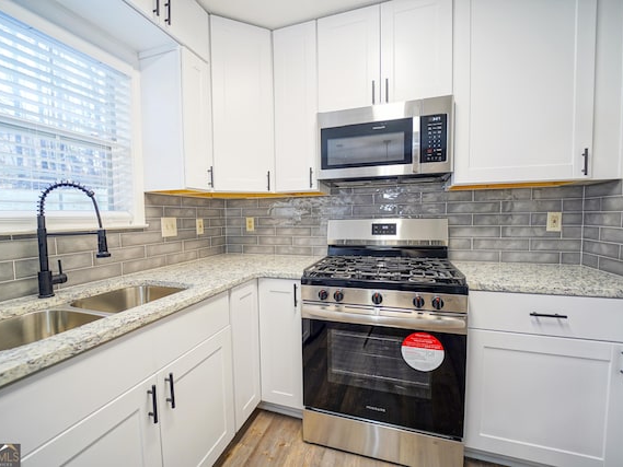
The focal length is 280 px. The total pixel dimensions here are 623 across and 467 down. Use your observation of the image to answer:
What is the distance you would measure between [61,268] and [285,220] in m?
1.39

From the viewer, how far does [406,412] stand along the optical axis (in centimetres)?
140

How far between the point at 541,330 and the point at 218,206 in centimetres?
219

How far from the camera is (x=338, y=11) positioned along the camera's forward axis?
171 centimetres

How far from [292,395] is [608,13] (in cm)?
252

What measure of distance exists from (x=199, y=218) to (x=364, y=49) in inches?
62.2

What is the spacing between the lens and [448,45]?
5.12 feet

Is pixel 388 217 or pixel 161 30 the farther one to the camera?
pixel 388 217

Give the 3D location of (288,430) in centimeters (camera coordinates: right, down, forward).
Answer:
(-14, 116, 167)

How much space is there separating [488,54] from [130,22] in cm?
182

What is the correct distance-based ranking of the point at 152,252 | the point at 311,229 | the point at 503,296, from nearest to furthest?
the point at 503,296 → the point at 152,252 → the point at 311,229

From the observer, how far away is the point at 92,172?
4.63 ft

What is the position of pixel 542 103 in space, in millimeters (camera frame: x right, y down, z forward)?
(1165, -660, 1480)

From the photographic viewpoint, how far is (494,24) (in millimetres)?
1504

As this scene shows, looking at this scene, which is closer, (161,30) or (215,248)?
(161,30)

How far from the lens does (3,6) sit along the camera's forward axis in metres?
1.05

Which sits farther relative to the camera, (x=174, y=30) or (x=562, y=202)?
(x=562, y=202)

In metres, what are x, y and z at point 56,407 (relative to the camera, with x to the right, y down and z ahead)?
(-0.66, 0.45, 0.70)

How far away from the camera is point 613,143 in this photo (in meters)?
1.43

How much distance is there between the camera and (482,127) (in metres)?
1.55

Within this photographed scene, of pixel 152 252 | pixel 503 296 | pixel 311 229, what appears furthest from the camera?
pixel 311 229

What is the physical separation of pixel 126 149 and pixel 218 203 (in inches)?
33.7

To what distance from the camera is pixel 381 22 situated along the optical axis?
164cm
